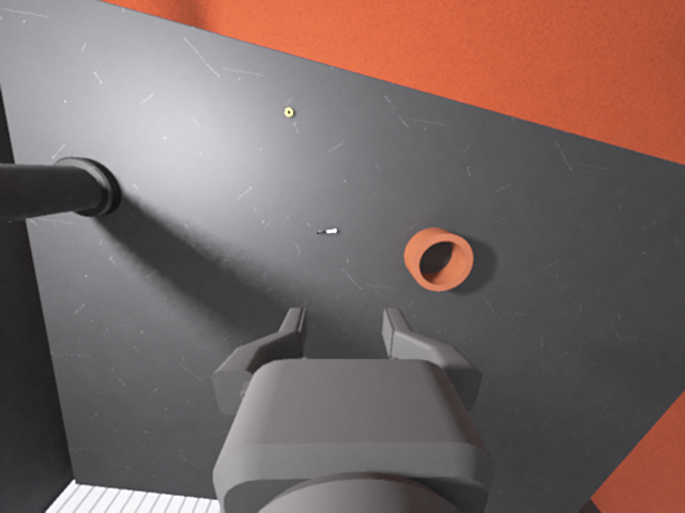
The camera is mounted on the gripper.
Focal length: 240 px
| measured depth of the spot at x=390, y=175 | 0.388 metres |
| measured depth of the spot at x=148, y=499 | 0.616 metres |
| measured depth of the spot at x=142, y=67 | 0.336 metres |
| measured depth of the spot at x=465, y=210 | 0.408 metres |
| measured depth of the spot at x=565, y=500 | 0.674 metres |
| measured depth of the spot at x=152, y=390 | 0.520 metres |
